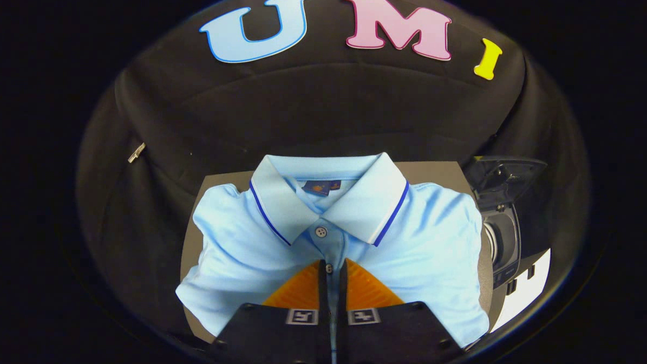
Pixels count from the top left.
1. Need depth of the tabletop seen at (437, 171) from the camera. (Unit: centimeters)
19.6 centimeters
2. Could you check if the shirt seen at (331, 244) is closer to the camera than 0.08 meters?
No
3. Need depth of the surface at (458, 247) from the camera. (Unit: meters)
0.121 meters
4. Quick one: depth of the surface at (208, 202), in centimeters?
17.6 centimeters
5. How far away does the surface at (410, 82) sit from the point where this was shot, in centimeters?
46.3 centimeters
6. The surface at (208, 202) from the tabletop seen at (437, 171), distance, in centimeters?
28.7 centimeters
